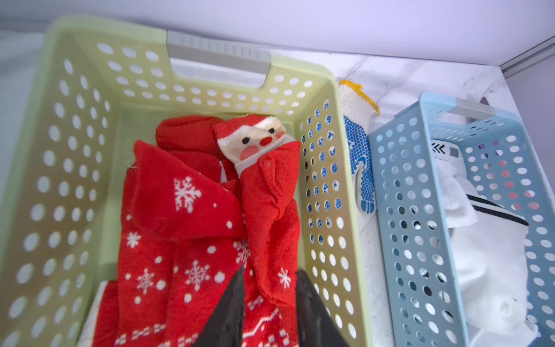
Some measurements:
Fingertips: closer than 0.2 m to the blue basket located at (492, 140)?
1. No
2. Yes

1

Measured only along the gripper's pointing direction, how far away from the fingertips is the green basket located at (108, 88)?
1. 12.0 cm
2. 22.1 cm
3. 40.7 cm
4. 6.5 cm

1

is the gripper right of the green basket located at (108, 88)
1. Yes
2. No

1

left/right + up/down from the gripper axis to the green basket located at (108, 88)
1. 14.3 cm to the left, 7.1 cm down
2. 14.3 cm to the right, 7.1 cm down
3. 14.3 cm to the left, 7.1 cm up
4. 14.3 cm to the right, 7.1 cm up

3

